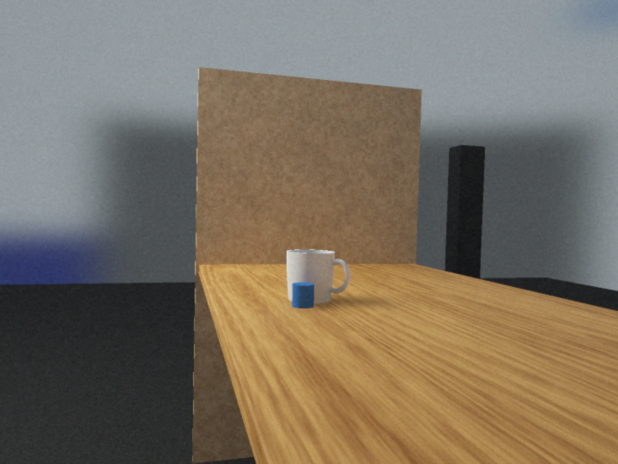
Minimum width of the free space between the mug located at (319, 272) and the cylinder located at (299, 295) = 0.6 cm
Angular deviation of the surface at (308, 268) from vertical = 2°
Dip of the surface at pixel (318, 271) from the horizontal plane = 87°
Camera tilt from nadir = 88°
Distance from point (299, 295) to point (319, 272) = 6.6 cm
